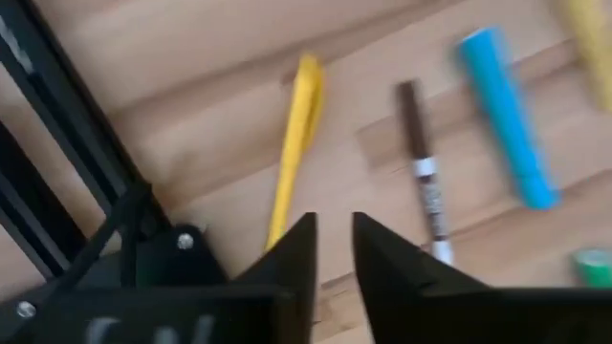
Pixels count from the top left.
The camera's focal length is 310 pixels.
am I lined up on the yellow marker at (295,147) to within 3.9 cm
yes
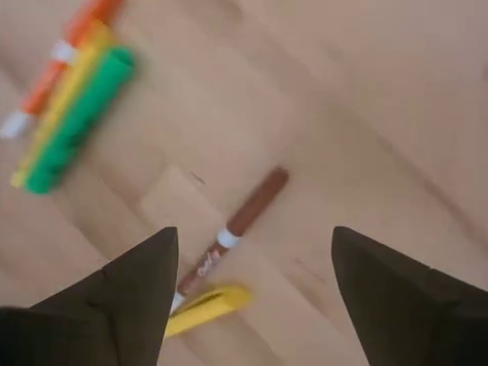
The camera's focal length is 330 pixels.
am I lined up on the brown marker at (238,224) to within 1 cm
no
